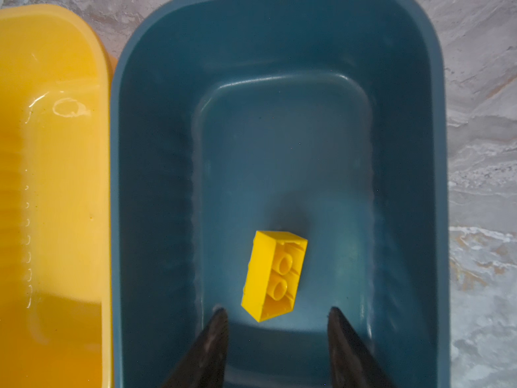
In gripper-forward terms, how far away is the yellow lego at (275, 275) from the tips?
0.035 meters

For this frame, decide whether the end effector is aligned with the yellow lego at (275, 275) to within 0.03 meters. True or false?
True

